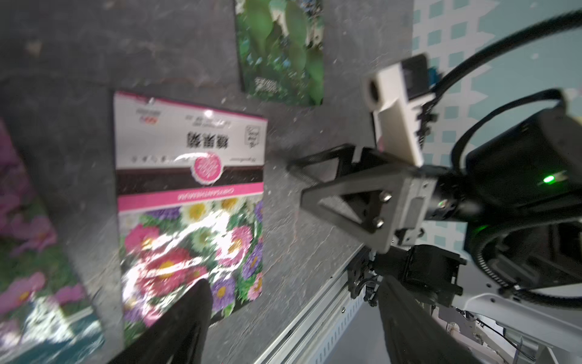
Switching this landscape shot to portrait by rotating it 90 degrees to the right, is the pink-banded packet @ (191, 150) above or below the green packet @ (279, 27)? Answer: Above.
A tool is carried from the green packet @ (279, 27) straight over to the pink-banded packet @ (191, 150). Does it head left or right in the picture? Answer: Left.
